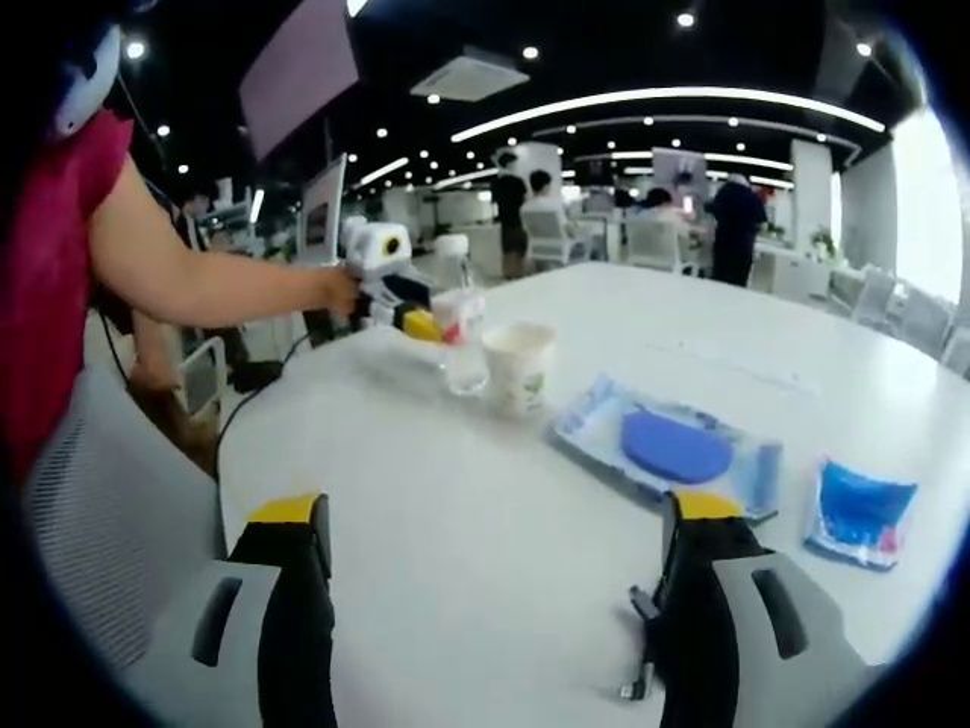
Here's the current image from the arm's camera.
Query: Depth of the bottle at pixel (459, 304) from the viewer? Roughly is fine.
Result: 32 cm.
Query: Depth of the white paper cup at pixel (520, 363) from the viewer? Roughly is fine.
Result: 28 cm.
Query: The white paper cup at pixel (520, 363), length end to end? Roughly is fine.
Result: 9 cm.
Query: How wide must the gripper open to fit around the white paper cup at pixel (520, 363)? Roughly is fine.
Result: 5 cm.
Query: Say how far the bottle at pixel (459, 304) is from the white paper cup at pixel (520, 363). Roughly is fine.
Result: 9 cm.
